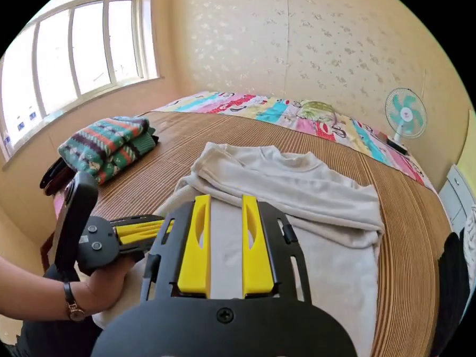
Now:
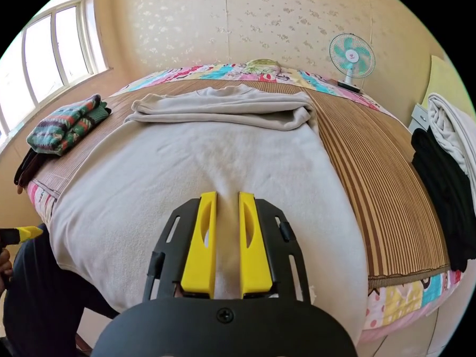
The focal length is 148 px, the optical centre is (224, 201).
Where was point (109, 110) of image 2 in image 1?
[156, 138]
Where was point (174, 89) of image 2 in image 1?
[231, 131]
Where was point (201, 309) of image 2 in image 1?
on the gripper
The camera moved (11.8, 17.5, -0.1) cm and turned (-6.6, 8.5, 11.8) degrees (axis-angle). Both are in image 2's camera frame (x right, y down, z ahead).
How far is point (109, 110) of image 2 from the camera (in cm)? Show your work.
In image 1: (156, 138)
Lens distortion: too large to triangulate
Estimated depth ≈ 50.7 cm
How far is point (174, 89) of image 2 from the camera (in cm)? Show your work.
In image 1: (231, 131)
Lens distortion: too large to triangulate
Estimated depth ≈ 60.4 cm
